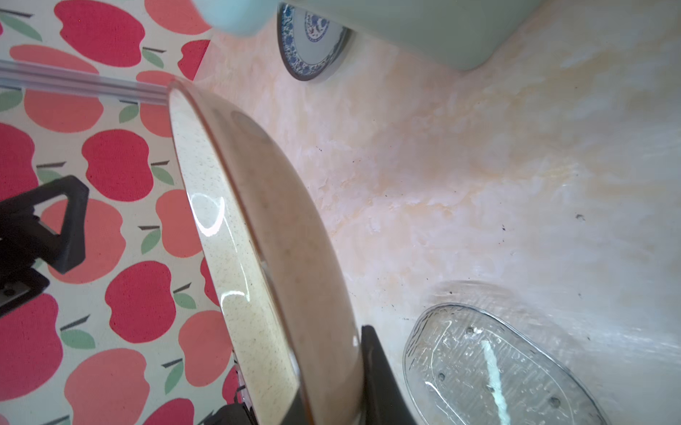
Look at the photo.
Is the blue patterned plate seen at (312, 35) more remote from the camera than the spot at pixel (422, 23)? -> Yes
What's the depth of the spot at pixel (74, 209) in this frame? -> 187 mm
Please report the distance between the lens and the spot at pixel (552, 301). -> 176 mm
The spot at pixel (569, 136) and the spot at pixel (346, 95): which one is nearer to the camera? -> The spot at pixel (569, 136)
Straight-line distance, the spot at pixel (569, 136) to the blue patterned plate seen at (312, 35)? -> 302 mm
